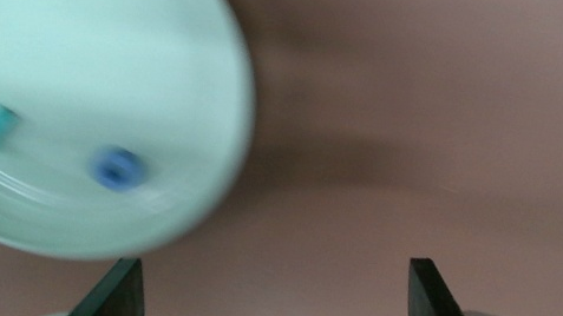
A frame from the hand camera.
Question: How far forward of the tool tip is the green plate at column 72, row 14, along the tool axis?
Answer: ~0.075 metres

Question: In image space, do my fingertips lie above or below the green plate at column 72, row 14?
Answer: below

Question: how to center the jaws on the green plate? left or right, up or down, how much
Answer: 0.108 metres left, 0.097 metres up

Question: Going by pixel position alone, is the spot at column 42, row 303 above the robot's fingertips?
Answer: no

